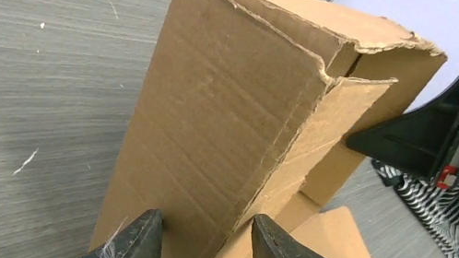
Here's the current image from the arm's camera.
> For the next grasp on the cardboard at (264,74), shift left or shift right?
right
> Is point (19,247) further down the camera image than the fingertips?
yes
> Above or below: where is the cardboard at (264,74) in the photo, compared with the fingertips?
above
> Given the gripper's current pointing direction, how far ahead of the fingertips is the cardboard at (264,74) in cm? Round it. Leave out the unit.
1
